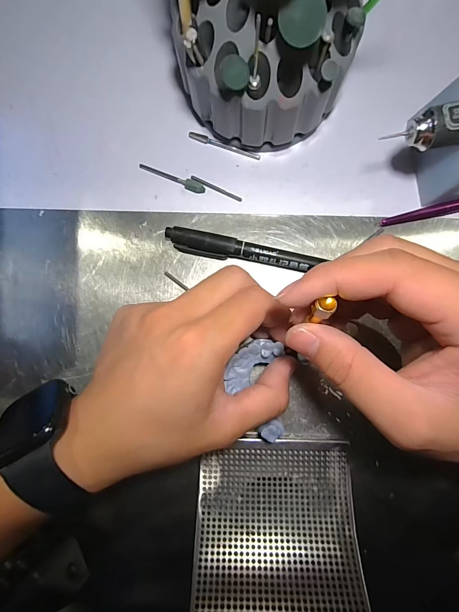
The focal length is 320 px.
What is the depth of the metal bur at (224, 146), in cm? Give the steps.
Endpoints: (188, 133), (259, 159)
Real size ≈ 5.1 cm
Size in the image = √((259 - 188)² + (159 - 133)²) = 76 px
Depth = focal length · real size / size in the image = 320 · 5.1 / 76 = 21.5 cm
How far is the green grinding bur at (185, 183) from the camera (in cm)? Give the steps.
Endpoints: (139, 168), (205, 190)
Real size ≈ 4.6 cm
Size in the image = √((205 - 139)² + (190 - 168)²) = 70 px
Depth = focal length · real size / size in the image = 320 · 4.6 / 70 = 21.0 cm
